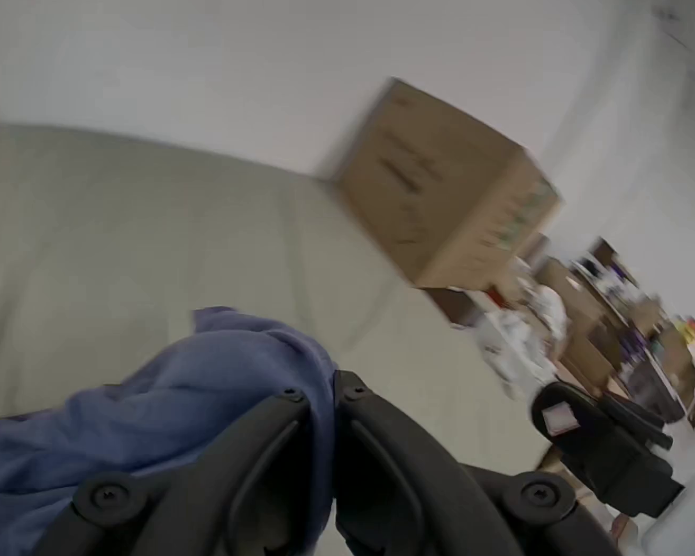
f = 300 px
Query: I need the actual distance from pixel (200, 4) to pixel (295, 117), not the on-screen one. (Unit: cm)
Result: 49.0cm
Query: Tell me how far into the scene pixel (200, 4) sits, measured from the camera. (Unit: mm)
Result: 505mm
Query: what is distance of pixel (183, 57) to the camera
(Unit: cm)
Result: 59.9cm
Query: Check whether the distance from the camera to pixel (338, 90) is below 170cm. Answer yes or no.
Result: yes
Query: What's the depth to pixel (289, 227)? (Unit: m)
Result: 0.750m
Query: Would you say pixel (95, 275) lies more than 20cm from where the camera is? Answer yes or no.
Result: yes
